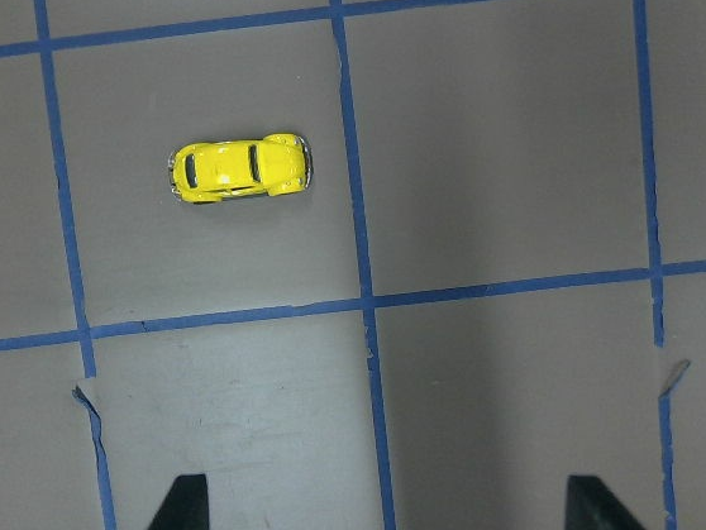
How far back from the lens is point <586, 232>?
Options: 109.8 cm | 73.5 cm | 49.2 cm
49.2 cm
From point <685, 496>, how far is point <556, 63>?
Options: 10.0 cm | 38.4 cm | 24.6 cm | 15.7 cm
38.4 cm
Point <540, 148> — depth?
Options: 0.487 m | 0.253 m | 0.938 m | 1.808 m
0.487 m
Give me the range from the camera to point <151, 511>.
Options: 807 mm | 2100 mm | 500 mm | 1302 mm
500 mm
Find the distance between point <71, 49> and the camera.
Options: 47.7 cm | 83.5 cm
47.7 cm
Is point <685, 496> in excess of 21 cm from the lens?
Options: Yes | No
Yes
